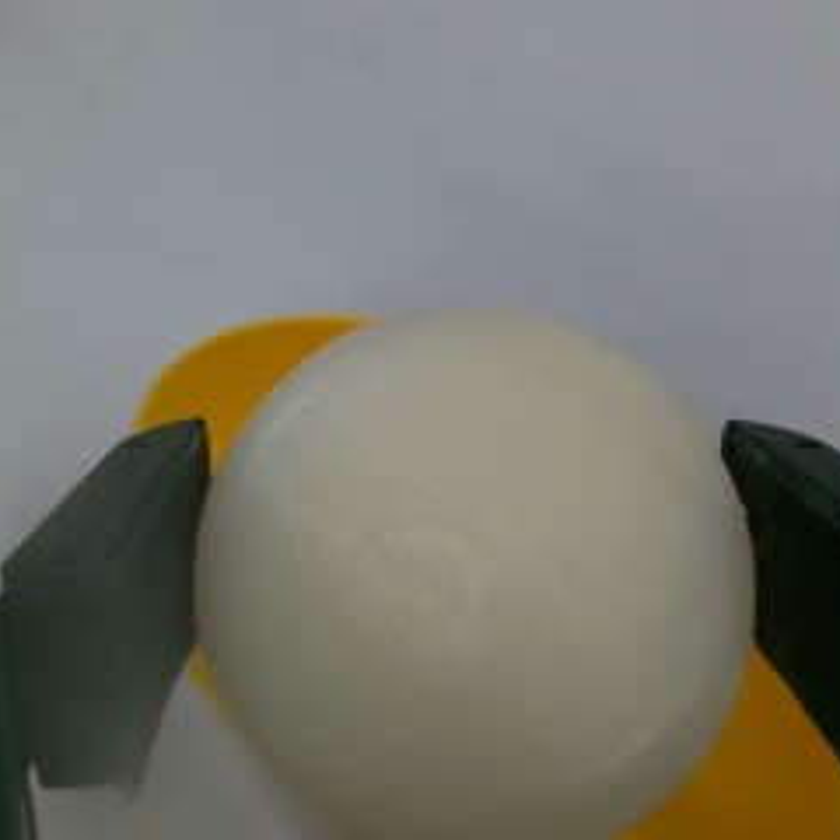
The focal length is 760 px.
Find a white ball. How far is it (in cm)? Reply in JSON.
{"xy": [474, 575], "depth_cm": 7.4}
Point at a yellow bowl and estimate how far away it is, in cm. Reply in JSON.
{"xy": [771, 792], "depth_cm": 11.1}
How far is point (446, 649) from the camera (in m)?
0.073
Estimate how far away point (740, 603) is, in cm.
8.2
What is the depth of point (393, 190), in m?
0.226
